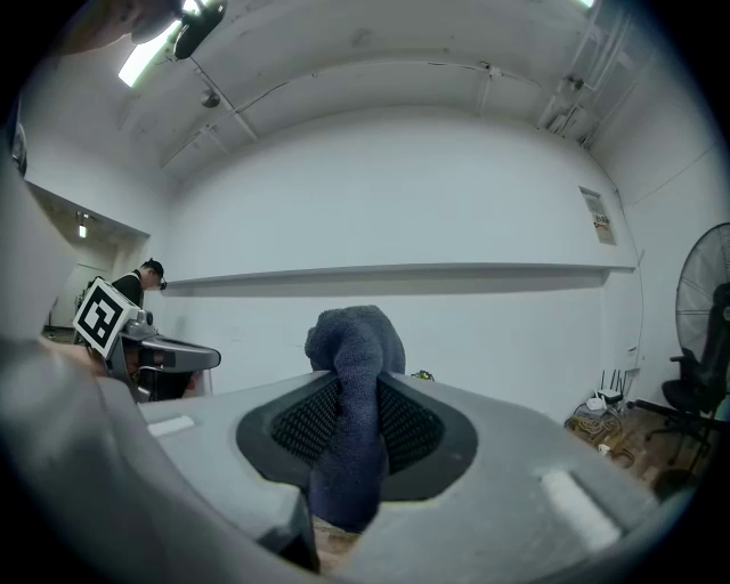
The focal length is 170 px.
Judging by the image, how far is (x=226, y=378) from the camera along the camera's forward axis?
3.983 feet

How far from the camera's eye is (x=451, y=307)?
1.001 metres

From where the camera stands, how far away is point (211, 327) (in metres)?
1.323

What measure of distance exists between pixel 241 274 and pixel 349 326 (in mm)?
1359

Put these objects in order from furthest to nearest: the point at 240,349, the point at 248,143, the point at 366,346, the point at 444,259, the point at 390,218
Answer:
the point at 248,143, the point at 240,349, the point at 390,218, the point at 444,259, the point at 366,346

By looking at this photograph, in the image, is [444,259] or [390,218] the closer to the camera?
[444,259]

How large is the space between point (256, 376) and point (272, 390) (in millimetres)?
1500

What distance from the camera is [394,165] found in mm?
1048

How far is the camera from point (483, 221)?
886mm

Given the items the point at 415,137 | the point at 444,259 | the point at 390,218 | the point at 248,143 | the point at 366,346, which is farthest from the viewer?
the point at 248,143

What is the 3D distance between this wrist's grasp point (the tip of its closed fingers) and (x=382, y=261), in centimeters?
87.9

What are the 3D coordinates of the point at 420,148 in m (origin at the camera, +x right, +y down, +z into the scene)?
(0.439, -1.046, 1.044)

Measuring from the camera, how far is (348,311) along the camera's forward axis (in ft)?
0.357

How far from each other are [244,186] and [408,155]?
4.733ft

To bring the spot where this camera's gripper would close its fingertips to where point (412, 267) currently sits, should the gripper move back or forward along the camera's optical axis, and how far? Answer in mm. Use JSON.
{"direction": "forward", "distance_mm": 896}

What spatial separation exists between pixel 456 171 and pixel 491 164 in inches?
12.69

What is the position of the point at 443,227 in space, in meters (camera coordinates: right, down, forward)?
(0.477, -0.359, 0.925)

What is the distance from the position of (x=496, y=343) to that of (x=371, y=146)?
5.457ft

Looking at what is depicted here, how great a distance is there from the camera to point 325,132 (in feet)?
4.021

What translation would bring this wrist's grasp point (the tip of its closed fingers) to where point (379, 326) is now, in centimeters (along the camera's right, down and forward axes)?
(1.8, -2.9, 0.2)

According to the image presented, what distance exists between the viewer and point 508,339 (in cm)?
89.7

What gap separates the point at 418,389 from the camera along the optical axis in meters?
0.076

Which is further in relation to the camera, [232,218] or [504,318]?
[232,218]

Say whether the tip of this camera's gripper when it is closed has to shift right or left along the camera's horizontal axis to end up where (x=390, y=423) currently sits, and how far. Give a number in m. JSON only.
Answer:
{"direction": "right", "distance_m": 0.024}

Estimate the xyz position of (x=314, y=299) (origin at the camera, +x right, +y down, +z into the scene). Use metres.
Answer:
(-0.327, 0.073, 1.169)

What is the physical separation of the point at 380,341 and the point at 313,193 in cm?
128.6
